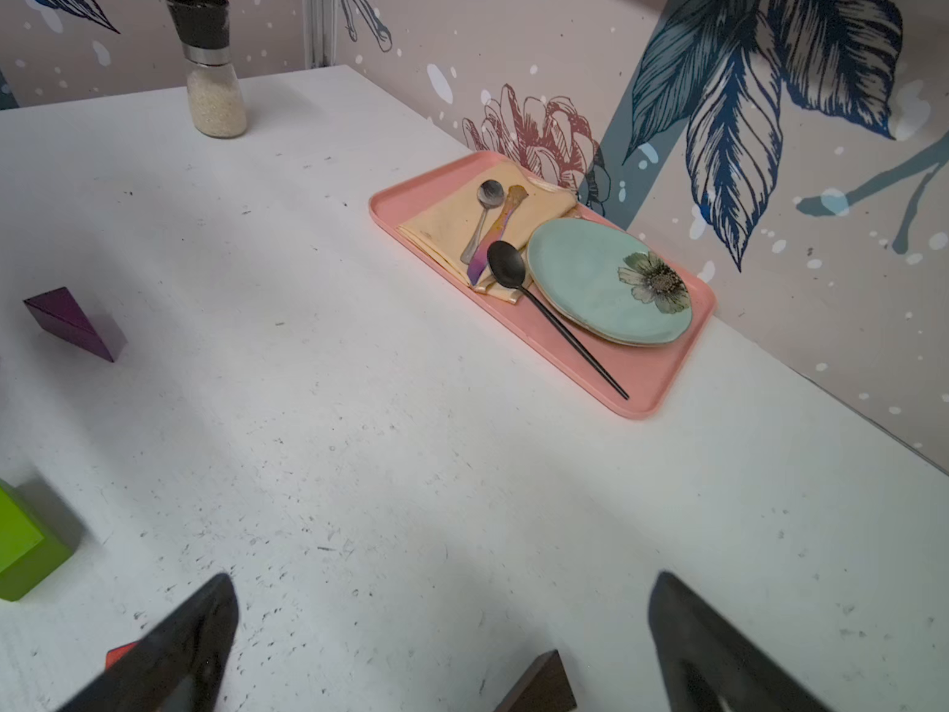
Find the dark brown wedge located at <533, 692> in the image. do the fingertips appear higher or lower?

Higher

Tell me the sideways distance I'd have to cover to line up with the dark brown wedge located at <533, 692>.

Right: 1.8 in

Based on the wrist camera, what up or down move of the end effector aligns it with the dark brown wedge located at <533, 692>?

Down: 6.3 in

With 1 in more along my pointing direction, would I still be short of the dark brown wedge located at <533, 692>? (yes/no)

Yes

